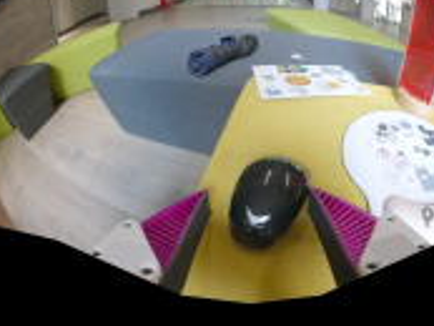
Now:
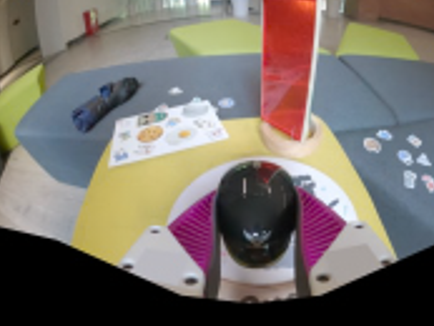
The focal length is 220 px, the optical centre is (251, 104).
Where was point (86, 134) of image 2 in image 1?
[201, 78]
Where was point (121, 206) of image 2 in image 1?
[285, 135]
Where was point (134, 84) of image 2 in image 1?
[254, 42]
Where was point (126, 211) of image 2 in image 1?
[292, 139]
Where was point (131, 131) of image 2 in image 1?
[275, 75]
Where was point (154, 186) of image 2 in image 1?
[318, 120]
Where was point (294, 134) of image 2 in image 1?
[427, 98]
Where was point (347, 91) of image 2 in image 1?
out of view
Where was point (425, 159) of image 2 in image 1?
out of view
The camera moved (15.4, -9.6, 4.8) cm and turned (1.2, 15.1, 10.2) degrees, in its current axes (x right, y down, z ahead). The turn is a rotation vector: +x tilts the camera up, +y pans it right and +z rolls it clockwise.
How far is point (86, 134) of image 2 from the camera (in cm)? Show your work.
Same point in image 1: (201, 78)
Lens distortion: too large to triangulate
Depth: about 44.2 cm
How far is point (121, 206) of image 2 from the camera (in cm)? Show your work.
Same point in image 1: (285, 135)
Lens distortion: too large to triangulate
Depth: about 23.7 cm
